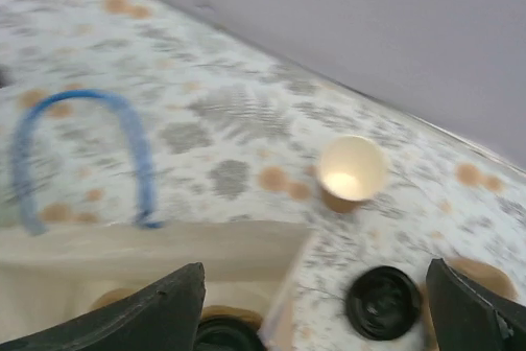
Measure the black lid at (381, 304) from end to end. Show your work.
Physical size ≈ 9.2 cm
Endpoints: (356, 330), (409, 278)
Apparent size = sqrt((409 - 356)^2 + (330 - 278)^2) = 74 px
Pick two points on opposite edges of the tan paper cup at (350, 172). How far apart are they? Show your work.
Physical size ≈ 8.7 cm
Endpoints: (331, 142), (367, 199)
Apparent size = sqrt((367 - 331)^2 + (199 - 142)^2) = 67 px
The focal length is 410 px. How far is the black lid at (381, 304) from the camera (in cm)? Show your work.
Distance = focal length * physical size / apparent size = 410 * 9.2 / 74 = 51.0 cm
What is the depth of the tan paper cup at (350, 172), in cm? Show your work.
Distance = focal length * physical size / apparent size = 410 * 8.7 / 67 = 53.2 cm
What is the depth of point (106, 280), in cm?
48.8
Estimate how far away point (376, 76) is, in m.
0.616
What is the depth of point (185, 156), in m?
0.576
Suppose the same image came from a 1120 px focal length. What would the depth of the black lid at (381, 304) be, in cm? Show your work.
Distance = focal length * physical size / apparent size = 1120 * 9.2 / 74 = 139.2 cm
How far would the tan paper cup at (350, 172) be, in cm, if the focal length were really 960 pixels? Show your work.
Distance = focal length * physical size / apparent size = 960 * 8.7 / 67 = 124.7 cm
